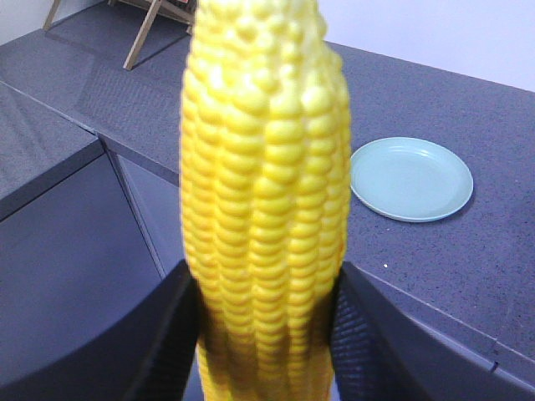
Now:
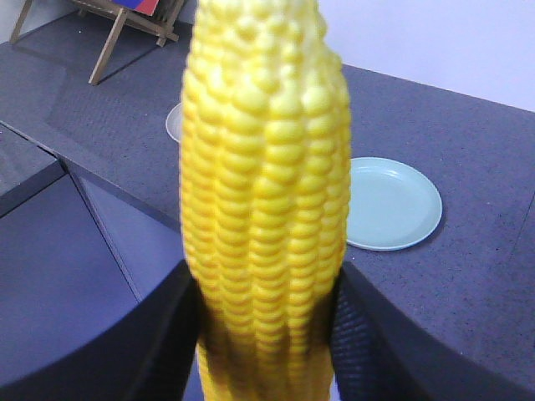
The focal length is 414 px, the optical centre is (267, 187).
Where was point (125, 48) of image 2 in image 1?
[157, 36]
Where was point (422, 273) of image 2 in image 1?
[455, 243]
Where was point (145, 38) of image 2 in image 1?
[176, 27]
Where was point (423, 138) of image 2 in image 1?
[451, 121]
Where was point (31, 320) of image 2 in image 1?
[67, 293]
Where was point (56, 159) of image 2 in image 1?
[97, 138]
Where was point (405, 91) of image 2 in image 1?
[431, 77]
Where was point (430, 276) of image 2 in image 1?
[462, 246]
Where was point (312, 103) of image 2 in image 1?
moved
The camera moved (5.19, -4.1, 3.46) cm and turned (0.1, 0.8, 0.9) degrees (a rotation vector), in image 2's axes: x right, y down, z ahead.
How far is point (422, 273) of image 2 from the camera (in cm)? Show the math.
In image 1: (455, 243)
Lens distortion: small
With the camera's turn undone = (455, 243) rotated by (-0.1, -0.8, -0.9) degrees = (449, 240)
Disparity in y = 240 - 273 = -33 px
Pixels from centre = 240 - 187 = 53 px
Depth = (focal length * move down - pixels from centre * move ahead) / disparity = (414 * (-4.1) - 53 * 3.46) / (-33) = (-1697.4 - 183.38) / (-33) = -1880.78 / (-33) = 57.0 cm
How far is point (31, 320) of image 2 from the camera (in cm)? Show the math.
In image 1: (67, 293)
Lens distortion: small
With the camera's turn undone = (67, 293) rotated by (-0.1, -0.8, -0.9) degrees = (61, 298)
Disparity in x = 61 - 31 = 30 px
Pixels from centre = 61 - 267 = -206 px
Depth = (focal length * move right - pixels from centre * move ahead) / disparity = (414 * 5.19 - (-206) * 3.46) / 30 = (2148.66 - (-712.76)) / 30 = 2861.42 / 30 = 95.4 cm
